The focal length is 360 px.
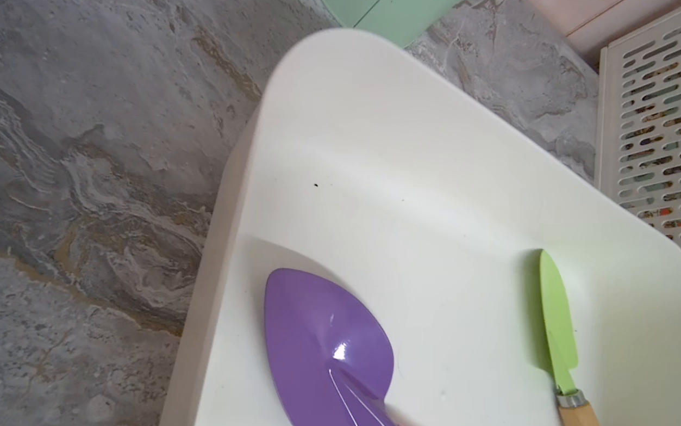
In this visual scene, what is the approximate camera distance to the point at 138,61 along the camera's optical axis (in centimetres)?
17.1

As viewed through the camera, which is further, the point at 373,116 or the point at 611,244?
the point at 611,244

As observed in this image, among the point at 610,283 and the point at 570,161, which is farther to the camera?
the point at 570,161

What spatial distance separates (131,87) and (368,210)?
134mm

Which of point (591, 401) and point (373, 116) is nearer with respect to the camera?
point (373, 116)

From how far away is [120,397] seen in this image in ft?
0.462

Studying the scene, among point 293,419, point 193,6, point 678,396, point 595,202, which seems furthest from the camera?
point 678,396

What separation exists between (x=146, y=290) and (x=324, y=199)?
9.9 centimetres

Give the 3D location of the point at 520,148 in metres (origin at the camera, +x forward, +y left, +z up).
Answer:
(0.190, -0.086, 0.028)

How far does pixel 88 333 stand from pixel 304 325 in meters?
0.094

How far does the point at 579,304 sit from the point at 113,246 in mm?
341

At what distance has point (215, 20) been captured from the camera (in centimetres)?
19.7

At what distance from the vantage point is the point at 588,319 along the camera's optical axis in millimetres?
316

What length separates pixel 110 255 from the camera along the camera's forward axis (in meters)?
0.149

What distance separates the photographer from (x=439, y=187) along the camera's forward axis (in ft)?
0.734

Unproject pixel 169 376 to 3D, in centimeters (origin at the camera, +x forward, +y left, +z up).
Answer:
(15.2, 7.7, -6.8)

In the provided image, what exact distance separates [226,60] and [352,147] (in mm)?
79

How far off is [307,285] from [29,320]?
0.379 ft

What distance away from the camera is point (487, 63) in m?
0.323

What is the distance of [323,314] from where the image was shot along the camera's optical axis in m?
0.181

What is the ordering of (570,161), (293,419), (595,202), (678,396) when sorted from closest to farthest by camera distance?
(293,419) → (595,202) → (678,396) → (570,161)

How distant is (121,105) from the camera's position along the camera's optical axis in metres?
0.163

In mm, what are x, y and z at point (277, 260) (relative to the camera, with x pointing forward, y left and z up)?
(183, 33, -23)
